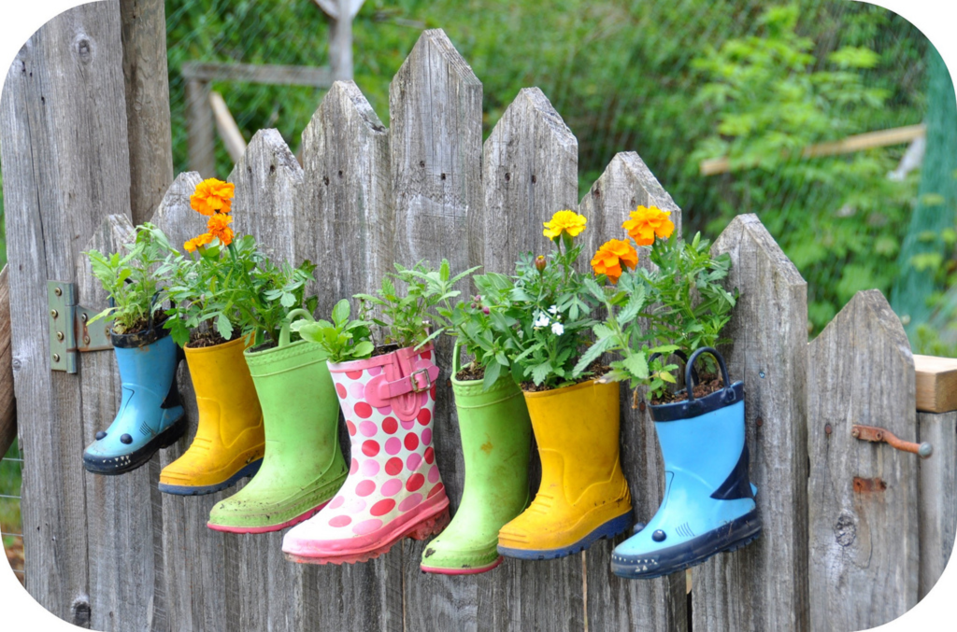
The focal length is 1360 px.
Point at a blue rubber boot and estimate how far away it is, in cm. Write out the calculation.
Pixel: (695, 484)
Endpoints: (669, 573), (722, 360)
Apparent size = √((722 - 669)² + (573 - 360)²) = 219 px
True size ≈ 20.5 cm
Depth = focal length · true size / apparent size = 1360 · 20.5 / 219 = 127.3 cm
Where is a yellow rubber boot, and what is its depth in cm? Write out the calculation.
Pixel: (573, 474)
Endpoints: (554, 556), (592, 381)
Apparent size = √((592 - 554)² + (556 - 381)²) = 179 px
True size ≈ 17.6 cm
Depth = focal length · true size / apparent size = 1360 · 17.6 / 179 = 133.7 cm
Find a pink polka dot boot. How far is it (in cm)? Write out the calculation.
Pixel: (380, 463)
Endpoints: (353, 562), (410, 348)
Apparent size = √((410 - 353)² + (562 - 348)²) = 221 px
True size ≈ 23.0 cm
Depth = focal length · true size / apparent size = 1360 · 23.0 / 221 = 141.5 cm
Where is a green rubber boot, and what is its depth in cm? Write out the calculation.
Pixel: (485, 475)
Endpoints: (466, 573), (507, 372)
Apparent size = √((507 - 466)² + (573 - 372)²) = 205 px
True size ≈ 20.6 cm
Depth = focal length · true size / apparent size = 1360 · 20.6 / 205 = 136.7 cm
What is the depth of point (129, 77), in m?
1.804
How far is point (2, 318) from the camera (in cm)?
182.2
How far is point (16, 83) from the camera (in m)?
1.750
